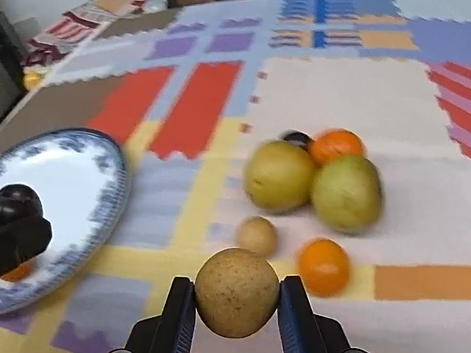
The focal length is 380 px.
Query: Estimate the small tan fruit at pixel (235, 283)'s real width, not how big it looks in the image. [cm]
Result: Close to 2.7 centimetres.
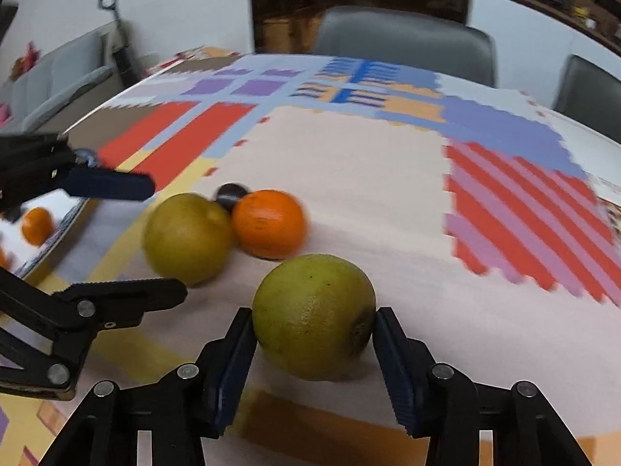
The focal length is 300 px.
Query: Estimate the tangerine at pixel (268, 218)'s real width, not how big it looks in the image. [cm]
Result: Close to 3.9 centimetres.
